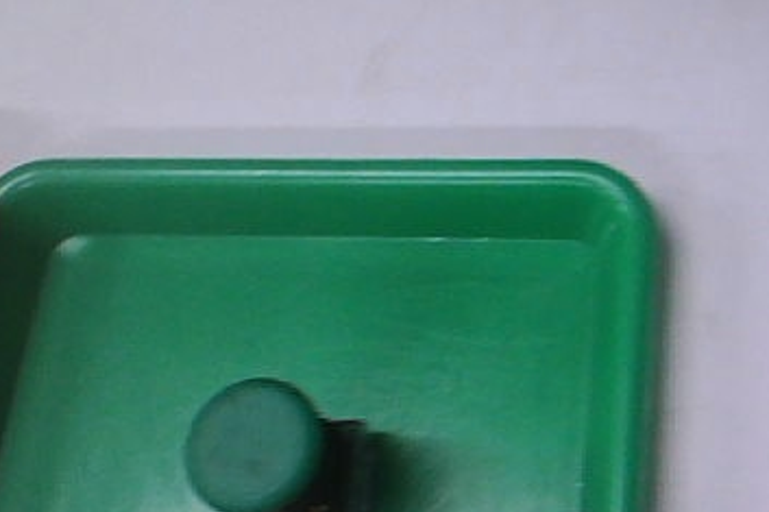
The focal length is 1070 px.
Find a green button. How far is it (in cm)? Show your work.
Location: (258, 436)
Endpoints: (203, 497), (303, 397)
Span in the image = √((303 - 203)² + (497 - 397)²) = 141 px
Actual span ≈ 3.8 cm
Depth = focal length × actual span / span in the image = 1070 × 3.8 / 141 = 28.8 cm
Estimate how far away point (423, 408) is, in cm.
37.3
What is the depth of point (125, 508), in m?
0.374
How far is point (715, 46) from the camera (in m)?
0.407
